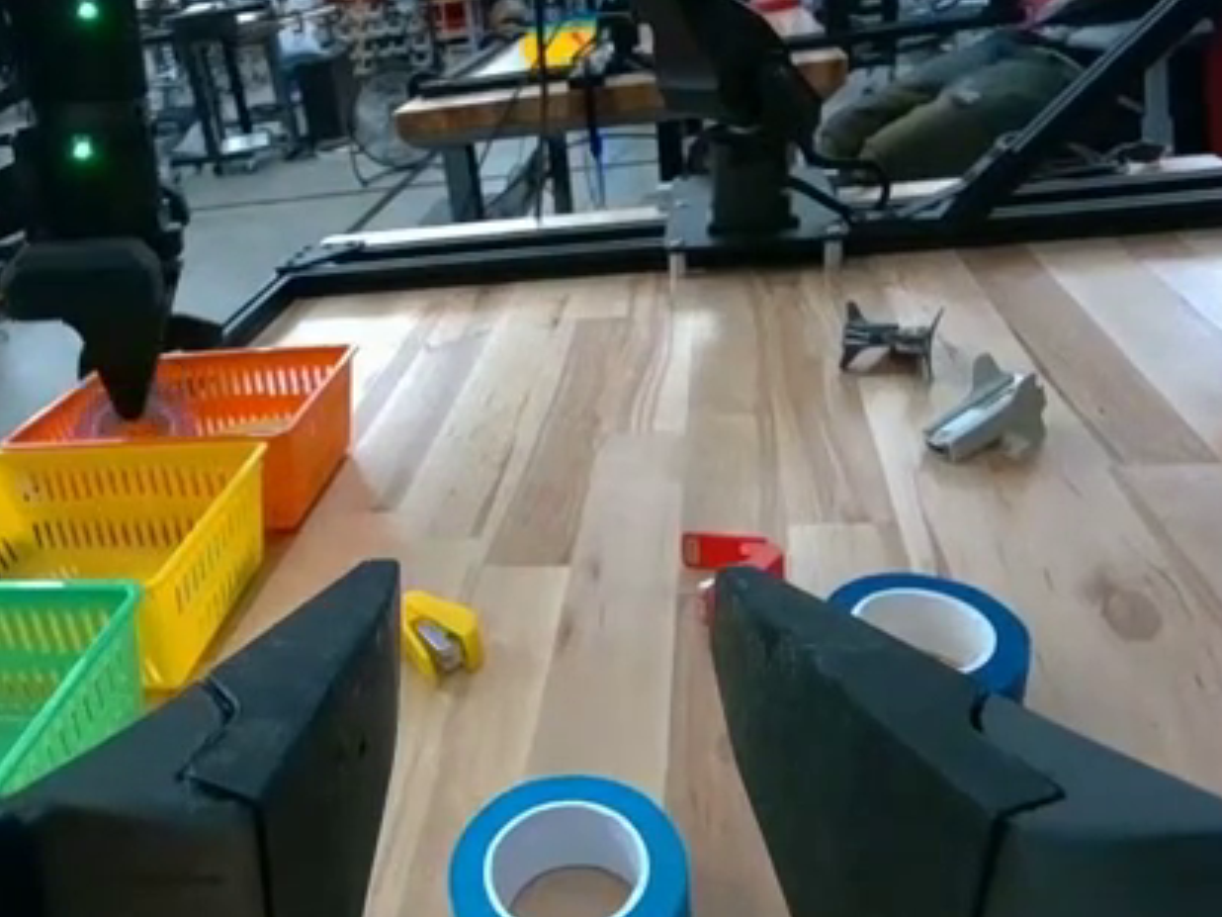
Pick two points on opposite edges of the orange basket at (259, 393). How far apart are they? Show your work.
Real span ~ 16.6 cm
Opposite edges: (10, 439), (348, 439)
Span in the image = 348 - 10 = 338 px
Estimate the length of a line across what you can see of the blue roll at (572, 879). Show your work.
Real span ~ 6.0 cm
Opposite edges: (449, 879), (686, 879)
Span in the image = 686 - 449 = 237 px
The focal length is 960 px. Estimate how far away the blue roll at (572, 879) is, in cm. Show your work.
Distance = focal length * real span / span in the image = 960 * 6.0 / 237 = 24.3 cm
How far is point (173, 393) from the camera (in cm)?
53.2
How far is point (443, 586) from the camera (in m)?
0.408
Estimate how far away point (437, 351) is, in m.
0.651
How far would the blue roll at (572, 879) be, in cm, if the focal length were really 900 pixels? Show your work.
Distance = focal length * real span / span in the image = 900 * 6.0 / 237 = 22.8 cm
